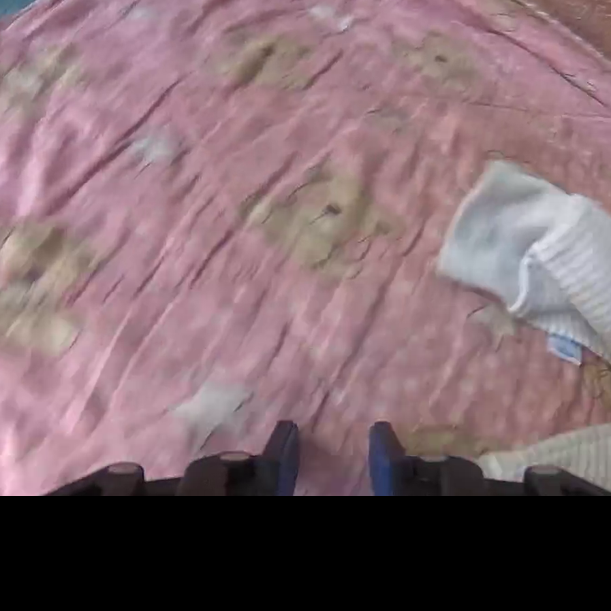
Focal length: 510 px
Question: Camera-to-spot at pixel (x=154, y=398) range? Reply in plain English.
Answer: Its depth is about 15.9 cm.

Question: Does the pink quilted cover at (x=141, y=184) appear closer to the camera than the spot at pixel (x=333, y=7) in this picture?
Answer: Yes.

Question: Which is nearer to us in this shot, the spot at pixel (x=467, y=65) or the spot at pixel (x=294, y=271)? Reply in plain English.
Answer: I'd say the spot at pixel (x=294, y=271).

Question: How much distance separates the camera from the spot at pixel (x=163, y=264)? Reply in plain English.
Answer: 19.1 cm.

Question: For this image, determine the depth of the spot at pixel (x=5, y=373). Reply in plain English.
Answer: It's roughly 15.0 cm from the lens.

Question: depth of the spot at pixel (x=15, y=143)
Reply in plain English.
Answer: 20.8 cm from the camera.

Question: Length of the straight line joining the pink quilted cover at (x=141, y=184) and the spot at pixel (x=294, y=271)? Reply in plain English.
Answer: roughly 7.7 cm

